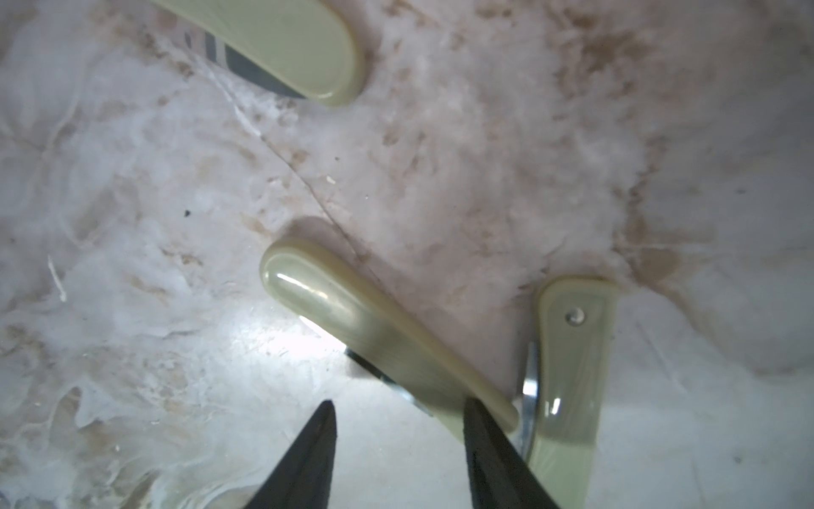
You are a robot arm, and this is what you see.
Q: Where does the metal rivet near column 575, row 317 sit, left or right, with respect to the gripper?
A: right
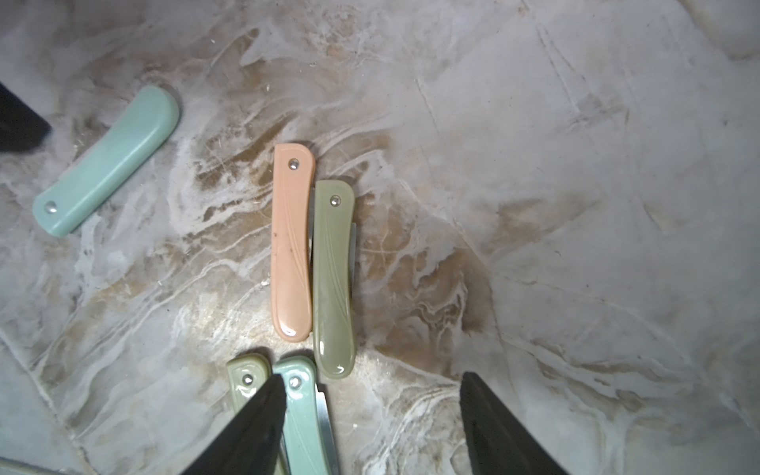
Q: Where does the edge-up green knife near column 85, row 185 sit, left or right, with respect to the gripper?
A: left
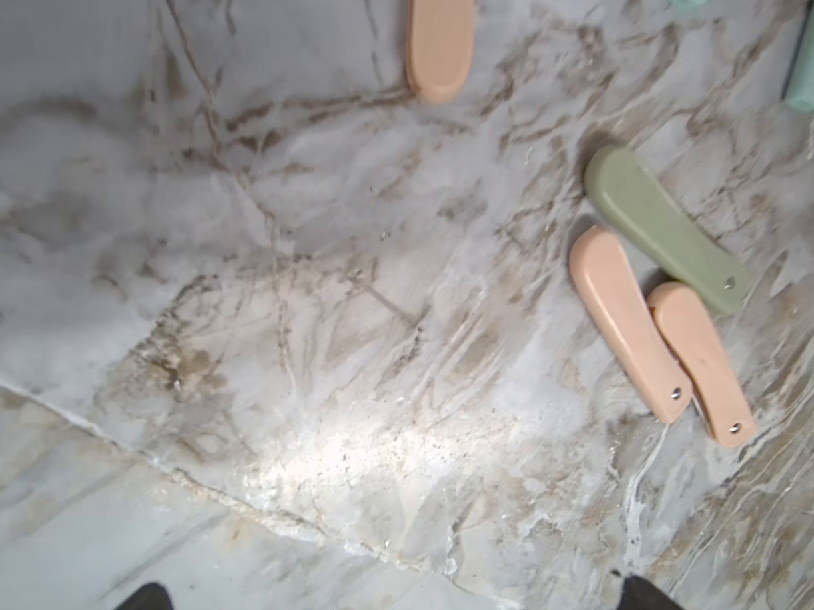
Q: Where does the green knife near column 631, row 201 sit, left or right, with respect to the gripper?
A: right
